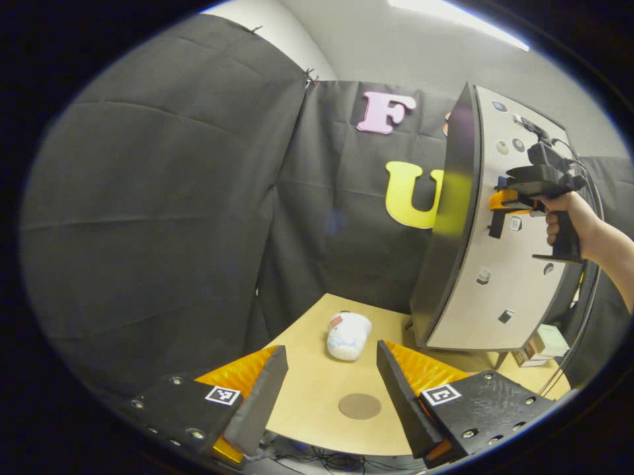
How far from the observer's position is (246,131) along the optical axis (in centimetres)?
75.2

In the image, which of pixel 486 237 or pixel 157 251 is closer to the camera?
pixel 486 237

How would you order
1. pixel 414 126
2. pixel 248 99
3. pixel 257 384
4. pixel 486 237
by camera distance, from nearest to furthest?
pixel 257 384 < pixel 486 237 < pixel 248 99 < pixel 414 126

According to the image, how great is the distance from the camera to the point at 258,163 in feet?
2.847

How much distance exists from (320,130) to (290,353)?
3.687 feet

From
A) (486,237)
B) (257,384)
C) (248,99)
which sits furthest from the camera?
(248,99)

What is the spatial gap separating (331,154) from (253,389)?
1056 millimetres

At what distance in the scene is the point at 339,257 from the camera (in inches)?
38.76

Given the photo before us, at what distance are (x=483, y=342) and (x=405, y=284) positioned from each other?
0.522 meters

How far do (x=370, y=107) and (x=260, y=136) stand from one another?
2.032ft

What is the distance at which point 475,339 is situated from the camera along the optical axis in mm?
412

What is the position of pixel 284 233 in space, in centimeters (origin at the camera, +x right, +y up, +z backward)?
(-15.5, 2.0, -100.7)

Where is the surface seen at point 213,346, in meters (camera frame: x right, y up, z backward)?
(-0.507, -0.586, -0.796)

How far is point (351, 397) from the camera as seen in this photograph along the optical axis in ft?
1.259

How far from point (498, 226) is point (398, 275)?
0.607m

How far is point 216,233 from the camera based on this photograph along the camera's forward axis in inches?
30.21

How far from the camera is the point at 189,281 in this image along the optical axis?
68.8 cm

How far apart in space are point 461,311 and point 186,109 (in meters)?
1.105

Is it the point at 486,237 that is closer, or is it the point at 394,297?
the point at 486,237

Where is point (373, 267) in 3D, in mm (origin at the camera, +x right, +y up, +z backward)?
(260, -158, -939)

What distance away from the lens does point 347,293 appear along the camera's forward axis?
101.2cm

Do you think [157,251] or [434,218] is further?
[434,218]

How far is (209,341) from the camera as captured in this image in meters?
0.777
